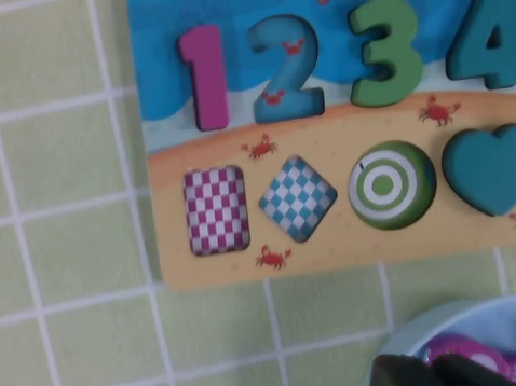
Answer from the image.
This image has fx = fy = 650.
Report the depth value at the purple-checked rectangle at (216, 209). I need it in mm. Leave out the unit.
255
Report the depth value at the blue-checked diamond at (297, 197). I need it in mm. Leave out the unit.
254
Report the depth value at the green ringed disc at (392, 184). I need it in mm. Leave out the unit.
255
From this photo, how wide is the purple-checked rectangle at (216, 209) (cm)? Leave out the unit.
2.4
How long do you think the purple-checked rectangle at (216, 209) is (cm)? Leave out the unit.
3.3
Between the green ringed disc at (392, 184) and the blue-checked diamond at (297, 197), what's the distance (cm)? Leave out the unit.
3.7
